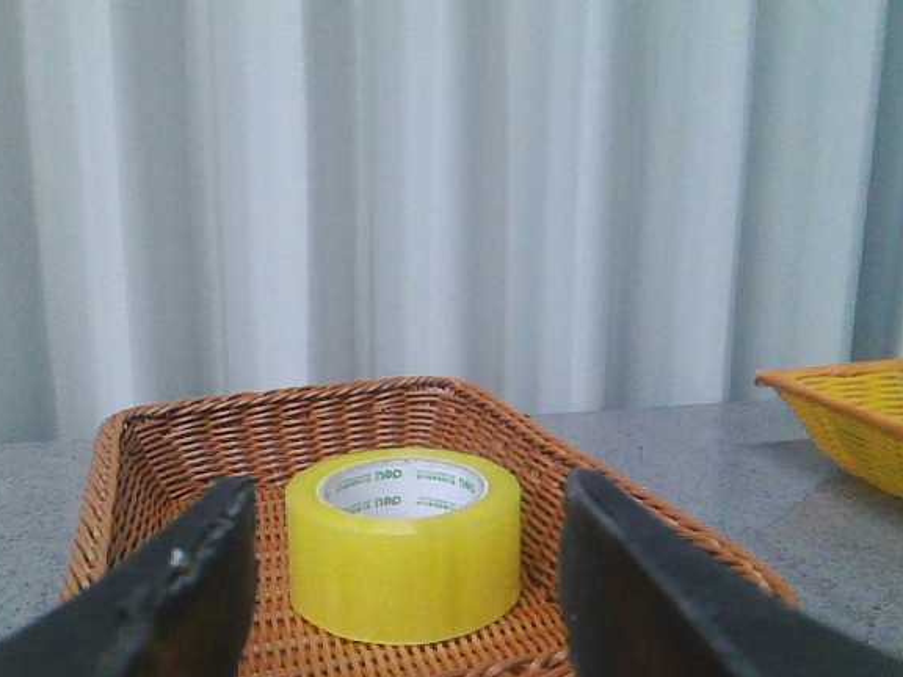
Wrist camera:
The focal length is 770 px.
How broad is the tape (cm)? 10 cm.
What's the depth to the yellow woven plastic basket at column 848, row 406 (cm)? 49 cm.
